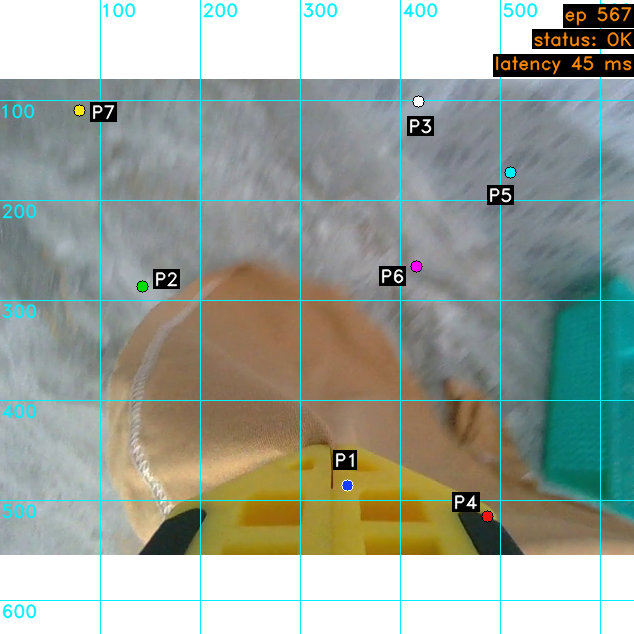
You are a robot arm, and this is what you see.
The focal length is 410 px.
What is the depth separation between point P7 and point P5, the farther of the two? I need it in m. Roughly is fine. approx. 0.21 m
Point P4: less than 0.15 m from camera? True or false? true
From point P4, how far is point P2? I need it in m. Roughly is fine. approx. 0.31 m
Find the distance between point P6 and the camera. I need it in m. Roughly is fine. approx. 0.51 m
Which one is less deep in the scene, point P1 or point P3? point P1
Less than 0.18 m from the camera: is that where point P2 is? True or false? false
